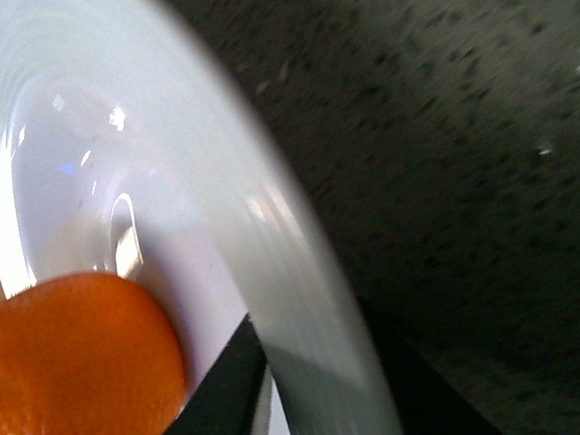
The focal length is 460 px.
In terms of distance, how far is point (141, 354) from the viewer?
0.432ft

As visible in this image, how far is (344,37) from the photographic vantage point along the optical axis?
0.279ft

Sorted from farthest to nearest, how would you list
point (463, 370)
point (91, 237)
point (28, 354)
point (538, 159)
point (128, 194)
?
point (91, 237), point (128, 194), point (28, 354), point (463, 370), point (538, 159)

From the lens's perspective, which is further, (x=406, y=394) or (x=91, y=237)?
(x=91, y=237)

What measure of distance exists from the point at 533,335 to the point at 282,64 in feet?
0.231

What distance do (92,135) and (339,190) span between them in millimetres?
85

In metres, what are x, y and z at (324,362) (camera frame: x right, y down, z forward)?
(0.005, 0.022, 0.071)

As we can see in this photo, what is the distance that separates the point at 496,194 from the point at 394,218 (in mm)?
20

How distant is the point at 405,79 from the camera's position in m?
0.080

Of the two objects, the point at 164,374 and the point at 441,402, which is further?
the point at 164,374

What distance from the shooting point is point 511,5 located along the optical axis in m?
0.065

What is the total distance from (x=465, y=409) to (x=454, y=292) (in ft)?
0.074

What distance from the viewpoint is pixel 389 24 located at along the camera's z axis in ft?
0.258

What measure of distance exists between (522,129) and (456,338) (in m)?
0.041

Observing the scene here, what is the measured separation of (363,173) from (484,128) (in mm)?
25

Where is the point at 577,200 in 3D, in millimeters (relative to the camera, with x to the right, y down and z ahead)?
(42, -2, 69)

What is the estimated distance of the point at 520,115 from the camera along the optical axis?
0.070m

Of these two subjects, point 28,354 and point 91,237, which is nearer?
point 28,354

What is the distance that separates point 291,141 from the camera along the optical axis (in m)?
0.102

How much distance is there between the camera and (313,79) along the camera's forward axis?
93 mm

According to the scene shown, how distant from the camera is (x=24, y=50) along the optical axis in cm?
11.8

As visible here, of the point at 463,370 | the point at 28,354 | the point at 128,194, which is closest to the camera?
the point at 463,370

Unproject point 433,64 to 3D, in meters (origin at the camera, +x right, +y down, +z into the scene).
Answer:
(0.024, -0.025, 0.076)
